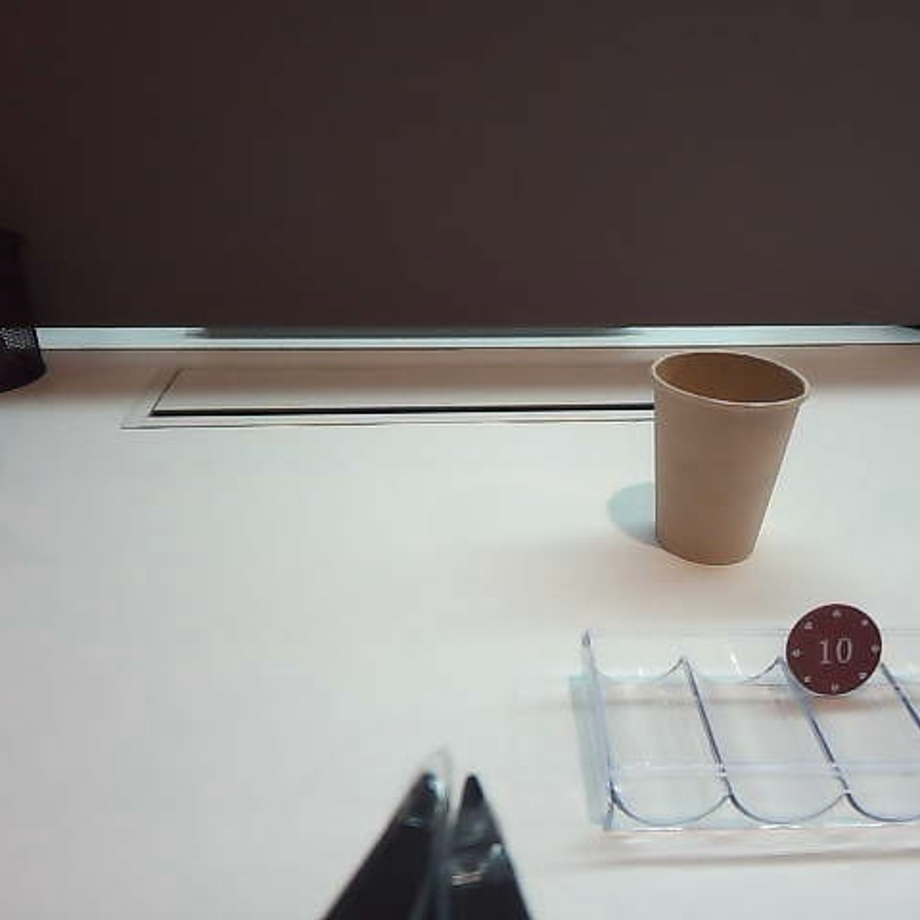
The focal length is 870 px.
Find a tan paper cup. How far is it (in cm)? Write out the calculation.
Position in the image: (708, 480)
Edges: (730, 353), (730, 562)
Size in the image = 562 - 353 = 209 px
Physical size: about 10.8 cm
Distance = focal length * physical size / size in the image = 870 * 10.8 / 209 = 45.0 cm
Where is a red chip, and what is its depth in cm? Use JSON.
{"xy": [834, 641], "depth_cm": 34.6}
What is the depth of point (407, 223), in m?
0.665
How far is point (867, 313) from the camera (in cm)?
74.8
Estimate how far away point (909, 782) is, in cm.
31.0
